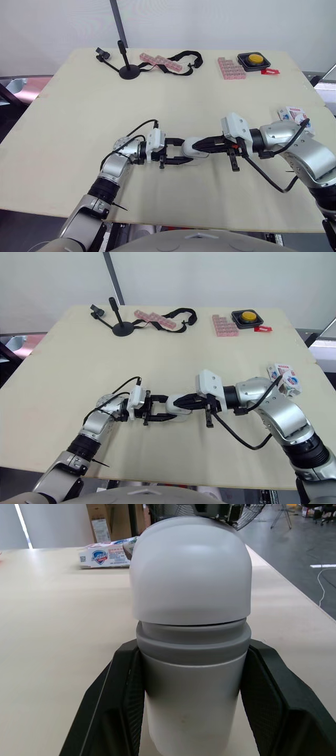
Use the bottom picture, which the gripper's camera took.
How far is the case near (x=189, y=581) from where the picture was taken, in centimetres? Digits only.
6.6

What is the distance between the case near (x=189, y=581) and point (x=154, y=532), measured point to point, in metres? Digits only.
0.024

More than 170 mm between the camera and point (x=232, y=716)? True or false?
false

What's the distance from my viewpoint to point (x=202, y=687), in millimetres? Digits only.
75

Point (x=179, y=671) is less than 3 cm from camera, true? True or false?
false

